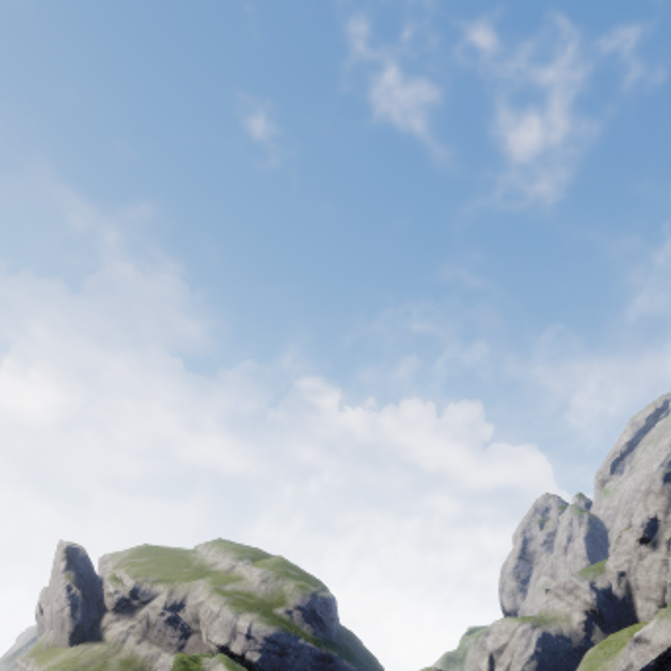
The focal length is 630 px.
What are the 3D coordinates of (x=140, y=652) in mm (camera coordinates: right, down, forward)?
(-20331, 33498, 61783)

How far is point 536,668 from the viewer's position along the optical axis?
221 feet

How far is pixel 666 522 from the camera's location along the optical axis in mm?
77500

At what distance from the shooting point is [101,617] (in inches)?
2670

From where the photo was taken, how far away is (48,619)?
70002 mm

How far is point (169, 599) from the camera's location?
65.4m

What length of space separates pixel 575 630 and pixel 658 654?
12.2m

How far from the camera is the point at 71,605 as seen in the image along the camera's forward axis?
6616 centimetres

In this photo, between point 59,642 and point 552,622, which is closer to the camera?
point 59,642

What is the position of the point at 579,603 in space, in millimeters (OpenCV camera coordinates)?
(29796, 33617, 74611)

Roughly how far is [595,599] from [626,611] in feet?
12.2

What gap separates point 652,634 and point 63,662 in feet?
198

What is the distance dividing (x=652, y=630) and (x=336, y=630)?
32.9 meters

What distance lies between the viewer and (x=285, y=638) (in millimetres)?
57272

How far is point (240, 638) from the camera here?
188 ft

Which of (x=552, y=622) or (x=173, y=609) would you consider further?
(x=552, y=622)

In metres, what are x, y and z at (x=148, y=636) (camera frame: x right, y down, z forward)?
(-19.88, 32.46, 63.09)

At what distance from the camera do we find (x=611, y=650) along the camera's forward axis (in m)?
66.4

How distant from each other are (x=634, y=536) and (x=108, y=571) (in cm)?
6542

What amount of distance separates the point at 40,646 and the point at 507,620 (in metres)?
54.9
